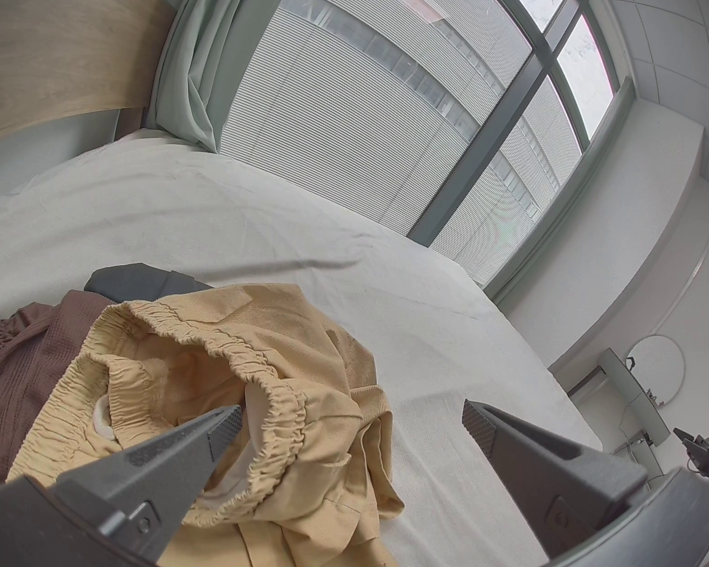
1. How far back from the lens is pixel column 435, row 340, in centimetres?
54.2 cm.
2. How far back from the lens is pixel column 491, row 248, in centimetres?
180.4 cm.
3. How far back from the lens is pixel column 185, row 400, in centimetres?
14.2 cm.
